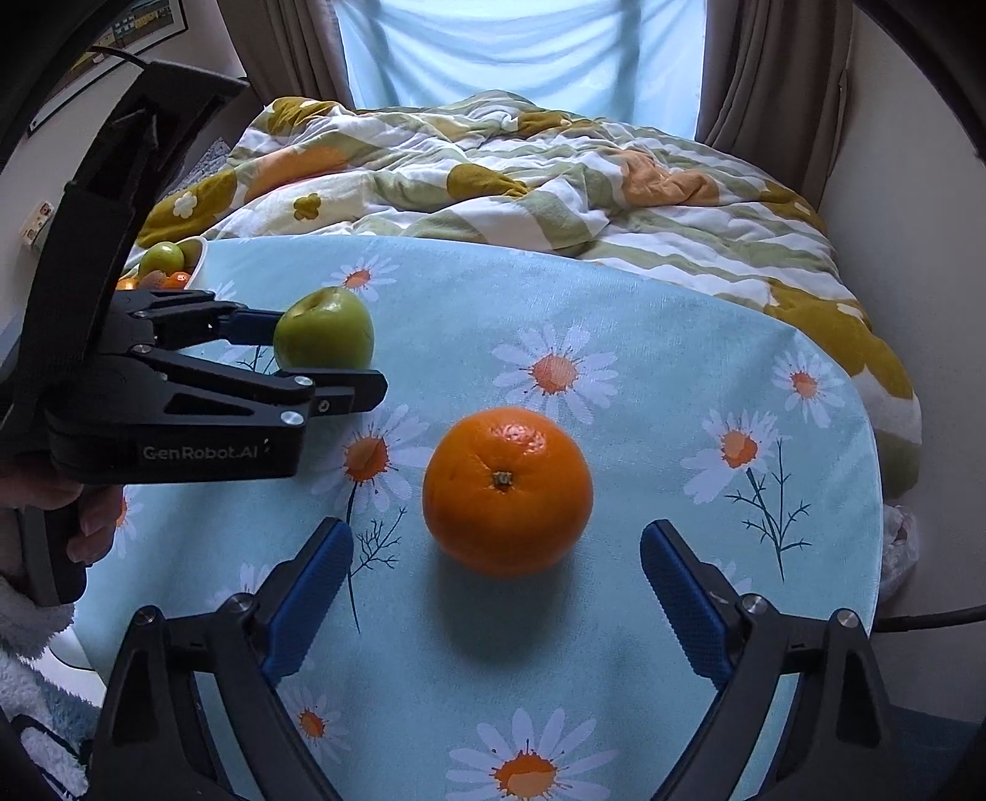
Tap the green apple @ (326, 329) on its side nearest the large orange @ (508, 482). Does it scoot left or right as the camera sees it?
left
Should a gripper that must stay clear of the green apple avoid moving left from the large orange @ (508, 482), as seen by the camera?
yes
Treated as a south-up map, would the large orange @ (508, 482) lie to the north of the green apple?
yes
